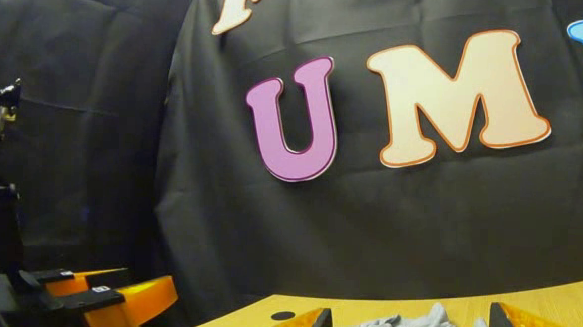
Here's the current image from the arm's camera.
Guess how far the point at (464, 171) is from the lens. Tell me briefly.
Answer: 572 millimeters or so.
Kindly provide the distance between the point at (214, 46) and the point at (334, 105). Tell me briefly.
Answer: I get 517 millimeters.
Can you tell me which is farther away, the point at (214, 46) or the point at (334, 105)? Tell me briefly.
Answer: Looks like the point at (214, 46).
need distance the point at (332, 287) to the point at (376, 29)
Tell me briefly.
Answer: Roughly 735 millimeters in a straight line.
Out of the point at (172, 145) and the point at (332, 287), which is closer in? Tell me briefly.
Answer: Looks like the point at (332, 287).
